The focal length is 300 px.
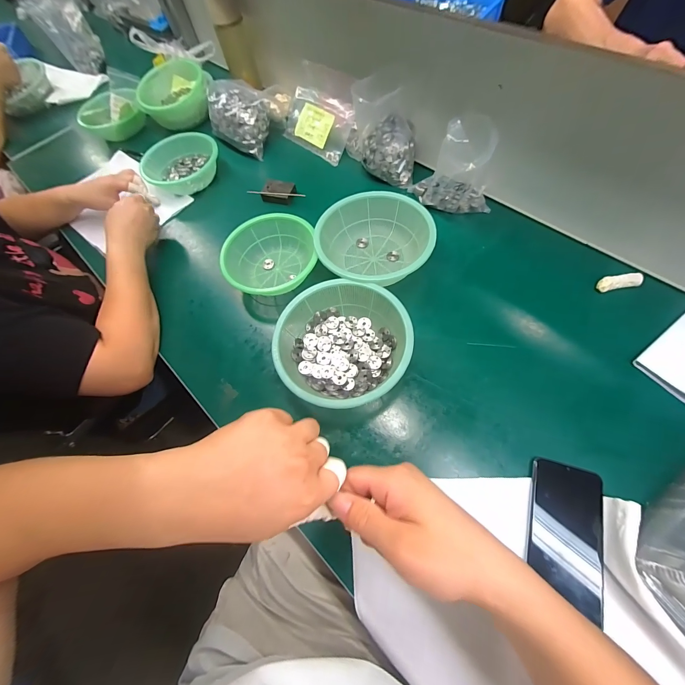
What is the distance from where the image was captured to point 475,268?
0.511 meters

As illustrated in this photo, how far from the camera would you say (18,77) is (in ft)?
2.966

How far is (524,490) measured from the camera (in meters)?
0.364

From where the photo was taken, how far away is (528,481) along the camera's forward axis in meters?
0.366

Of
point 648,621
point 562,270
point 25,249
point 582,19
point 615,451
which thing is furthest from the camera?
point 582,19

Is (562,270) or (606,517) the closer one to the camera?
(606,517)

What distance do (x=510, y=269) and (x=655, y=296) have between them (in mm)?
196

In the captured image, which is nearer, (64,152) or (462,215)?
(462,215)

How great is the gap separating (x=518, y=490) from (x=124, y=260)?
66.9cm

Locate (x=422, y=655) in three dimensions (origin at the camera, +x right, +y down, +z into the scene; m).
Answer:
(0.084, 0.330, 0.321)

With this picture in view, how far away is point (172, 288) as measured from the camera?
551mm

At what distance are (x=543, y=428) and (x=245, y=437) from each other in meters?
0.370

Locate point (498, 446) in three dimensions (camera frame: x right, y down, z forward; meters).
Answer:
(0.199, 0.132, 0.387)

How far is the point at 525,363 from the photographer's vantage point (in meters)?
0.430

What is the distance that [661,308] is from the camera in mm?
433

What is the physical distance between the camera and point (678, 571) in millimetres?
277

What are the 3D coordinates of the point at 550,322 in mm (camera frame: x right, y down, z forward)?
(314, -30, 459)

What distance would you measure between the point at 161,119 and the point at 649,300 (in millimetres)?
1085

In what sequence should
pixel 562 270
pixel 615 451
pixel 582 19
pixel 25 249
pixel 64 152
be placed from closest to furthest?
pixel 615 451 < pixel 562 270 < pixel 25 249 < pixel 582 19 < pixel 64 152

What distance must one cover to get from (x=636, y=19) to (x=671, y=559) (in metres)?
1.127

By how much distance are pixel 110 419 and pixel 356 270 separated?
650 mm

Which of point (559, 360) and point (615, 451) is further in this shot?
point (559, 360)

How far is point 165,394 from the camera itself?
823 mm
